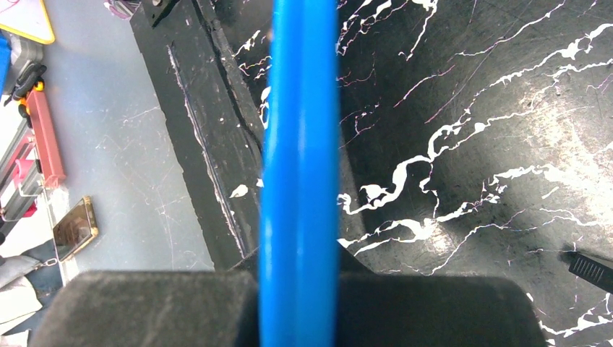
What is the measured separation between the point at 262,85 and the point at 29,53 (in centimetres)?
61.5

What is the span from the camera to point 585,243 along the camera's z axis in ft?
0.66

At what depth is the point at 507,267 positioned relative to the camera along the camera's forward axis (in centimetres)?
22.4

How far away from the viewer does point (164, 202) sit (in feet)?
1.46

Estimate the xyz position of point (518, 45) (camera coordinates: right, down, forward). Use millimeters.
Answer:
(148, -92, 217)

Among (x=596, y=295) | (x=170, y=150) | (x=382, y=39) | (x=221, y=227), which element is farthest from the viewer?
(x=170, y=150)

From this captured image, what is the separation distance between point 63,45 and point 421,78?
2.294 ft

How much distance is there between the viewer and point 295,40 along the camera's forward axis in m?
0.06

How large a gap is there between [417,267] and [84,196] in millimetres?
603

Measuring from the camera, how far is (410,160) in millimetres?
259

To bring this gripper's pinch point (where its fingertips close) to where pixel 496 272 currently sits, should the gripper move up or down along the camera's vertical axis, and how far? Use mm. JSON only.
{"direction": "down", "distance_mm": 53}

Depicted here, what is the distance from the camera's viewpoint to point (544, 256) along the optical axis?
0.695 feet

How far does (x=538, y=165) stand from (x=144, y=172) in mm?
477

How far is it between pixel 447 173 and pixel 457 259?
0.222 ft

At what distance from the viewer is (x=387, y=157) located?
27.0 centimetres

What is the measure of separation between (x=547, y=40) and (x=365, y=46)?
13.2 cm

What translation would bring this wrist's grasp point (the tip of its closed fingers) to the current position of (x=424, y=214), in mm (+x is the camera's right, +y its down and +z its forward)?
(103, 13, 105)

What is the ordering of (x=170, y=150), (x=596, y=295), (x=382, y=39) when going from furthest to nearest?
(x=170, y=150)
(x=382, y=39)
(x=596, y=295)

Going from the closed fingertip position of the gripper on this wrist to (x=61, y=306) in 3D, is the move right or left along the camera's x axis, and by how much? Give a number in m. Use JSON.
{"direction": "left", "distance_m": 0.018}

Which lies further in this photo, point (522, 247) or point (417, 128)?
point (417, 128)

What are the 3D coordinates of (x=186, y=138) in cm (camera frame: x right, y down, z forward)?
(-15.8, -5.0, 41.2)

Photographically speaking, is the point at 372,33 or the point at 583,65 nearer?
the point at 583,65

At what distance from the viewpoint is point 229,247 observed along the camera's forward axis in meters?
0.38

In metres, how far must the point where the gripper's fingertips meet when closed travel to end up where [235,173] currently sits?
0.23

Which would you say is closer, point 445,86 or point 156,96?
point 445,86

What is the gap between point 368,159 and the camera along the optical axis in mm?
279

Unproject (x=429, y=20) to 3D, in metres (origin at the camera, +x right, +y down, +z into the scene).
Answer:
(0.097, -0.125, 0.248)
